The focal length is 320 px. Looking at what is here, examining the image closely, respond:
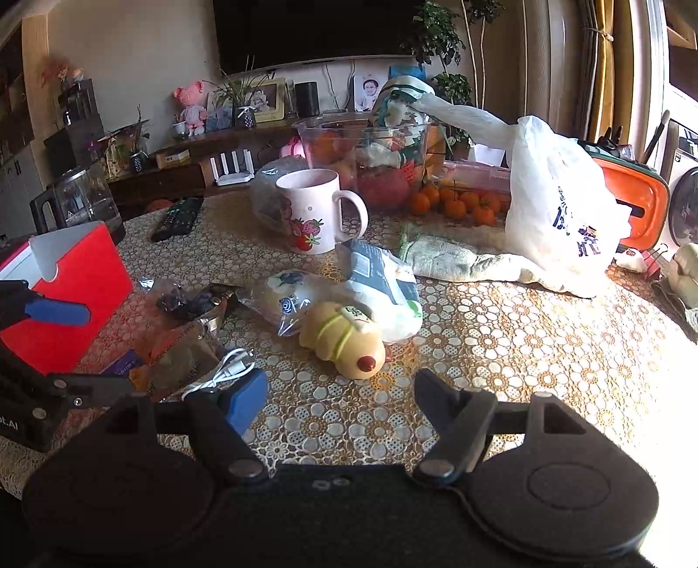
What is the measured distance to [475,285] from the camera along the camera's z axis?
1.138 ft

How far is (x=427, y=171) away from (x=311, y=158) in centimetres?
19.9

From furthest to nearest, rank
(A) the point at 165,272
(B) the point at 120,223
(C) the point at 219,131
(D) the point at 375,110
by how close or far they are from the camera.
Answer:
(C) the point at 219,131 > (B) the point at 120,223 > (D) the point at 375,110 > (A) the point at 165,272

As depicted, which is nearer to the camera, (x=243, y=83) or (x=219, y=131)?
(x=243, y=83)

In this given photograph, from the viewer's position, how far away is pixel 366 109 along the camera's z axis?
1.61 m

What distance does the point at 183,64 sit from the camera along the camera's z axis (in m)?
1.52

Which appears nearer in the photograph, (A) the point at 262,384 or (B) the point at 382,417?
(A) the point at 262,384

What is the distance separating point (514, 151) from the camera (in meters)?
0.31

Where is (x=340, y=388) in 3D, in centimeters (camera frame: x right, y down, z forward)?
(-0.2, 7.2, 25.5)

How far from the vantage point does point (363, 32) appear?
1.30 m

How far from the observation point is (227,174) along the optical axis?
182.4 centimetres

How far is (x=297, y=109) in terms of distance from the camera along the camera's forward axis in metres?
1.63

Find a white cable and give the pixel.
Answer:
[223,372]

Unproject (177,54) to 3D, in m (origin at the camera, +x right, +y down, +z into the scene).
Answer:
(-1.088, -1.599, 1.477)

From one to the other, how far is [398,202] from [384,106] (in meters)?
0.16

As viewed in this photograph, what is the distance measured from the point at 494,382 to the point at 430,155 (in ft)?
1.32

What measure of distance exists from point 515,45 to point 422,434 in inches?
72.06

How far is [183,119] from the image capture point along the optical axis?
5.600 feet
